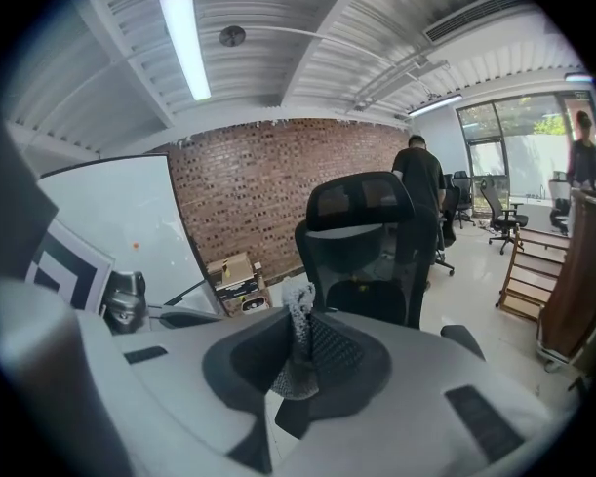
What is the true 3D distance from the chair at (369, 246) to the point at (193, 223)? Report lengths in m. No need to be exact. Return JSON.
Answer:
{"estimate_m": 1.9}
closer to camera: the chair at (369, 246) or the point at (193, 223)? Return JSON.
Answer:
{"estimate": "chair at (369, 246)"}
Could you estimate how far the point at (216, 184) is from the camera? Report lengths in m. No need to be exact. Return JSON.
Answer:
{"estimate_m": 1.6}
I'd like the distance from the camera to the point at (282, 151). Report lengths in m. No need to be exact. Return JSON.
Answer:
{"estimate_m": 1.8}
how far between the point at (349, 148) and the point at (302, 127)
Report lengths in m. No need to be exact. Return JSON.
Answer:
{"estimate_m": 0.8}
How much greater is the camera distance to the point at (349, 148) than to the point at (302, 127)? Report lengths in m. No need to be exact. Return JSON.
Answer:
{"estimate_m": 0.3}
